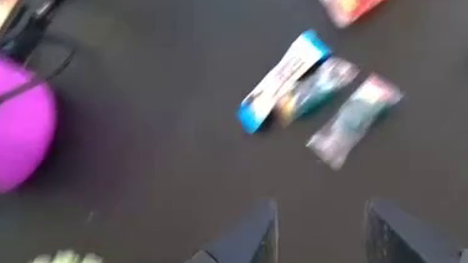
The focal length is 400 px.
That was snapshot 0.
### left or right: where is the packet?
right

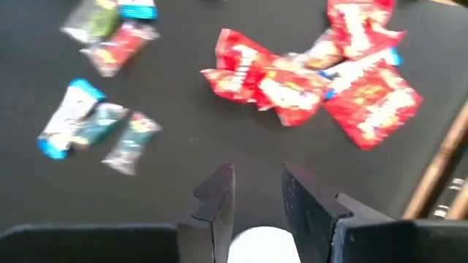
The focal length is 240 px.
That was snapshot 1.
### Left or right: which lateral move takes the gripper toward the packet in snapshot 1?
left

